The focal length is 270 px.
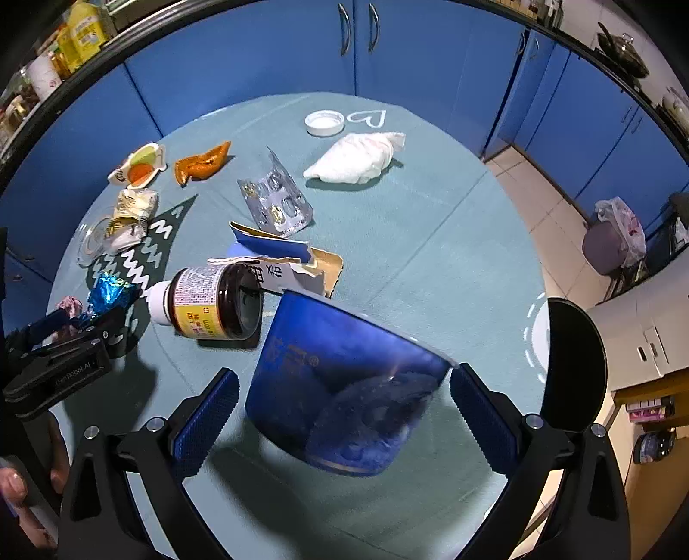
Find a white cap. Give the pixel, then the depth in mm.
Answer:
[325,123], 232 mm

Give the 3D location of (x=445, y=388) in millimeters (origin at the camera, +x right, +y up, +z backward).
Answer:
(60, -57, -142)

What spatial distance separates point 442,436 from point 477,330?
0.230 ft

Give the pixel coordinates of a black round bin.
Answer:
[577, 362]

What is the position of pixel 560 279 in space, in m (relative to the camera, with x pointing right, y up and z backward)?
(0.870, 0.056, -0.806)

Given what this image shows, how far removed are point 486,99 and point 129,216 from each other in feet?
3.412

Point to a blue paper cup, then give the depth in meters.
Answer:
(345, 388), 0.076 meters

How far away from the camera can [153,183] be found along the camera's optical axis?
0.744 feet

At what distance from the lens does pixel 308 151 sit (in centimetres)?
22.4

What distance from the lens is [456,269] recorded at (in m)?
0.171

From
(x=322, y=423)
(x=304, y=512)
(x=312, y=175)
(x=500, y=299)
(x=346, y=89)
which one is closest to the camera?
(x=322, y=423)

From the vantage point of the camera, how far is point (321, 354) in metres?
0.078

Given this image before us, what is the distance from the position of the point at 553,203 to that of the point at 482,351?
1333 mm

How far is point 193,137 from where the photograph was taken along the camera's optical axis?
25.7 centimetres

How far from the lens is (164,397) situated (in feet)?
0.468

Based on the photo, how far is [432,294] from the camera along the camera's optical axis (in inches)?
6.47

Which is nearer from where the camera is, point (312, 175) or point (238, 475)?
point (238, 475)

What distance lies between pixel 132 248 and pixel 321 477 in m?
0.252

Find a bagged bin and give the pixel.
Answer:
(616,233)

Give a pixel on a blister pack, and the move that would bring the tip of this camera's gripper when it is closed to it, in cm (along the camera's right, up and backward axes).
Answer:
[276,203], offset (-5.4, 10.7, -6.5)

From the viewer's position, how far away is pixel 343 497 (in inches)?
4.67

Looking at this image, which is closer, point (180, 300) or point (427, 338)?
point (180, 300)
